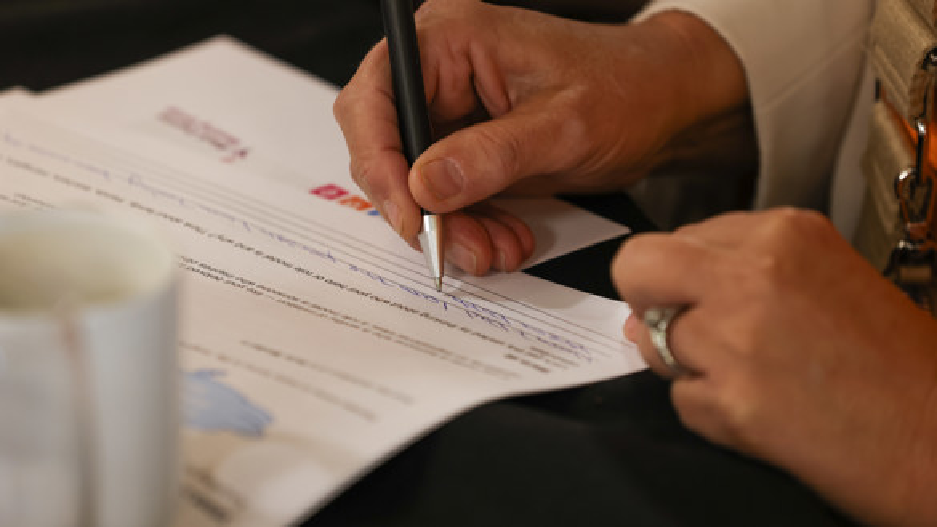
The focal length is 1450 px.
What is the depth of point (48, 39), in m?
0.637
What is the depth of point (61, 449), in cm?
33.4
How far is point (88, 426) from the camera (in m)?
0.334
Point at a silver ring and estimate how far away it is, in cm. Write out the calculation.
Position in the image: (660, 335)
Edges: (655, 308), (675, 374)
Apparent size = √((675 - 655)² + (374 - 308)²) = 69 px
True size ≈ 2.0 cm
Depth = focal length · true size / apparent size = 1450 · 2.0 / 69 = 42.0 cm
